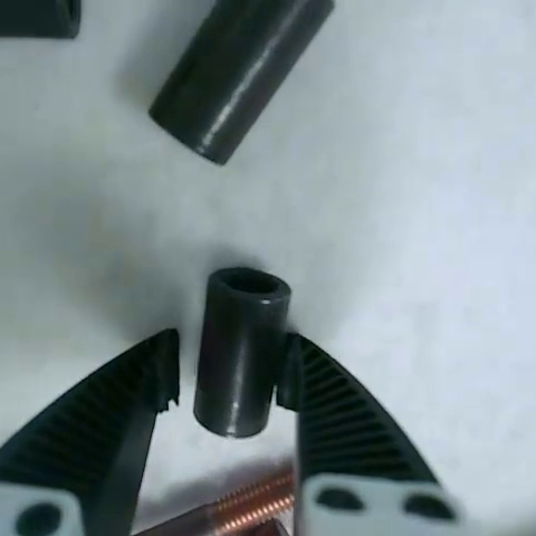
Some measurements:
Before I go further, how long is the sleeve at pixel (243, 353)? Roughly is fine. Use a full sentence.
Answer:
Physically, the sleeve at pixel (243, 353) is about 40 millimetres in length.
How wide must the gripper open to fit around the sleeve at pixel (243, 353)? Roughly is fine. Use a full sentence.
Answer:
To fit around the sleeve at pixel (243, 353), the fingers should spread 19 millimetres.
Which is farther away in this picture, the sleeve at pixel (243, 353) or the copper-coloured bolt at pixel (222, 511)? Use a full sentence.
Answer:
Out of the sleeve at pixel (243, 353) and the copper-coloured bolt at pixel (222, 511), the one further from the camera is the copper-coloured bolt.
